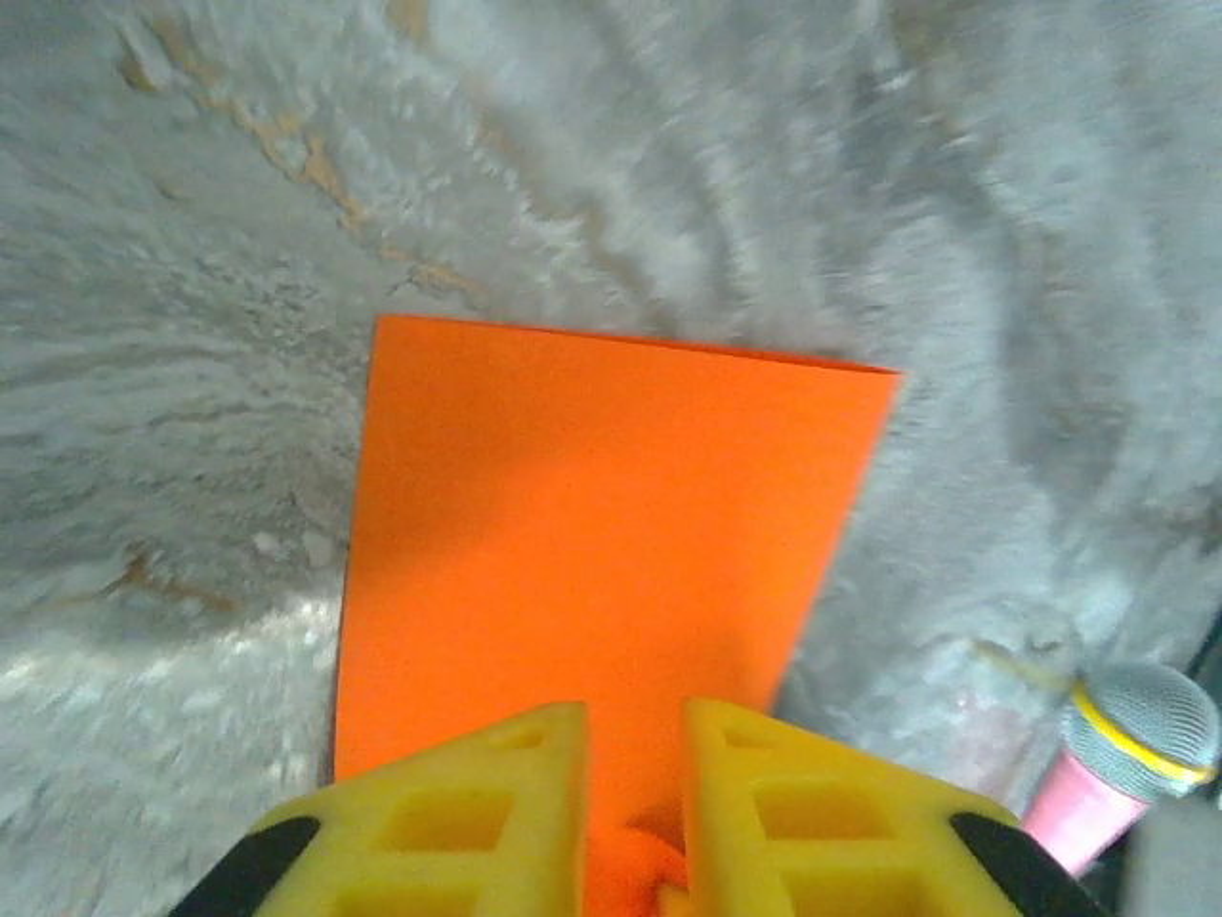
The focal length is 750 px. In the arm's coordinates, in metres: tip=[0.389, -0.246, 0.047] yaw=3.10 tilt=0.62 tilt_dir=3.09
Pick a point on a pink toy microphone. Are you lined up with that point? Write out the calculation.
Pink toy microphone: at (1127, 767)
Where the gripper would land, going straight down: (511, 610)
Error right in the picture ≈ 0.245 m
Error up in the picture ≈ -0.168 m
Picture right, in the arm's axes = (cos(yaw), sin(yaw)) = (cos(3.10), sin(3.10)) = (-0.999, 0.042)
Picture up, in the arm's axes = (-sin(yaw), cos(yaw)) = (-0.042, -0.999)
Move = error right * picture right + error up * picture up = 0.245 * (-0.999, 0.042) + (-0.168) * (-0.042, -0.999) = (-0.238, 0.178) m
Goal = tip + move = (0.389, -0.246) + (-0.238, 0.178) = (0.151, -0.068) m
Distance to move = sqrt((-0.238)^2 + 0.178^2) = 0.297 m
Lined up (within 0.02 m)? 0.297 >= 0.02, so no
